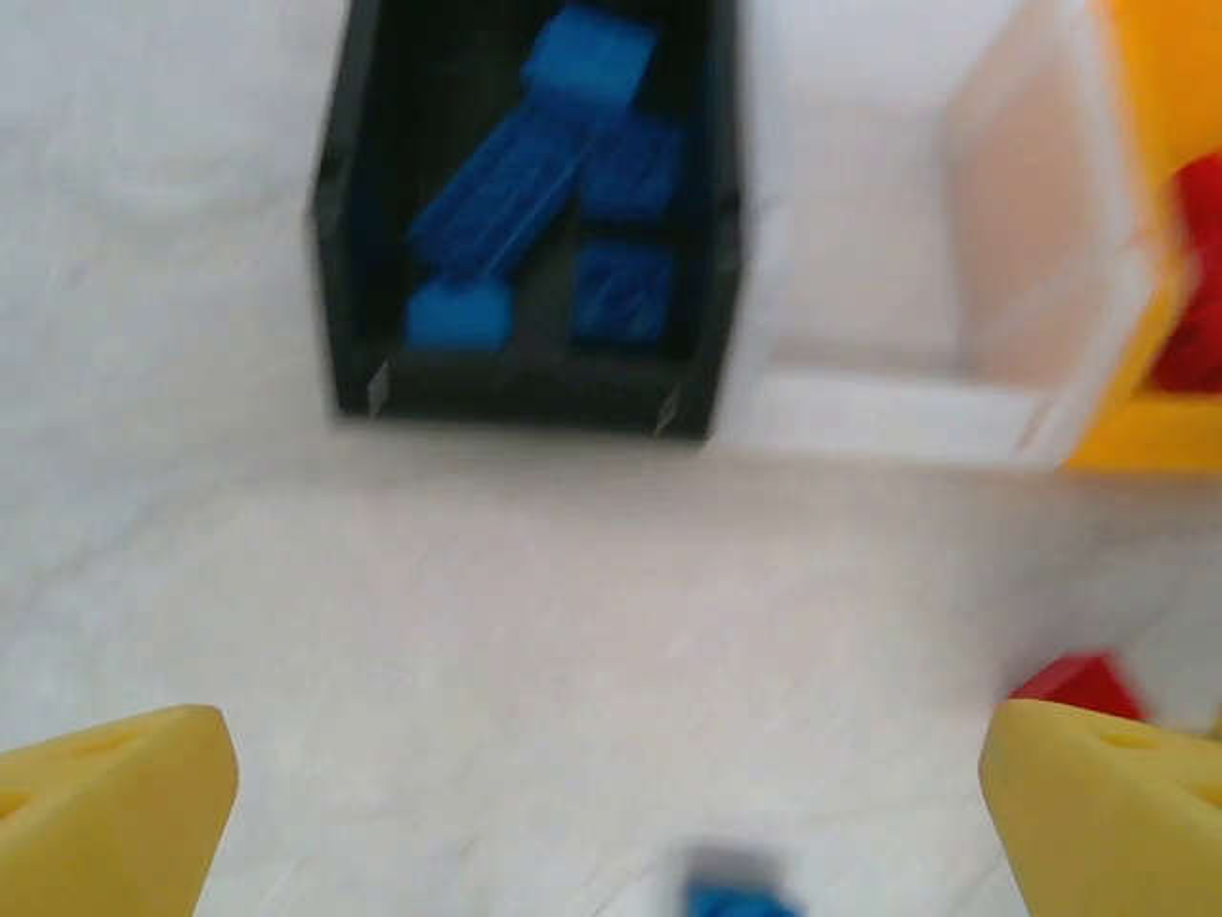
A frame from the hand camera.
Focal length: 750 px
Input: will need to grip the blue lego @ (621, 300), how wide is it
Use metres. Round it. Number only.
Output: 0.03
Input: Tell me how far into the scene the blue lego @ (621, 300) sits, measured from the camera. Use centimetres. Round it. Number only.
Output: 26
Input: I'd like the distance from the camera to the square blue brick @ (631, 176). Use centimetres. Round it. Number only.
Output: 27
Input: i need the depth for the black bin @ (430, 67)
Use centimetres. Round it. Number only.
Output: 28
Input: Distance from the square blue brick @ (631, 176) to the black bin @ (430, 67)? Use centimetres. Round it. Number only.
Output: 9
